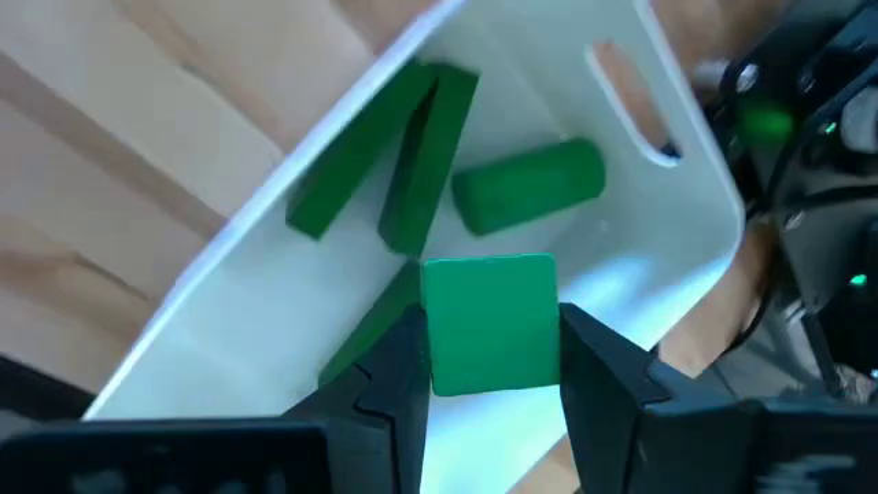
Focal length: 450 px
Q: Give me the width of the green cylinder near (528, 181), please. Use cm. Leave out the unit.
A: 3
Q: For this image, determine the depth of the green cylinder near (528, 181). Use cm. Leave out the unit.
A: 19
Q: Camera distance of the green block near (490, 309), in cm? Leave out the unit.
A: 10
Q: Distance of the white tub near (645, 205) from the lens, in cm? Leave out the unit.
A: 20
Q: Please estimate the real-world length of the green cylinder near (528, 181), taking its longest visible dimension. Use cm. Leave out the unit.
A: 7
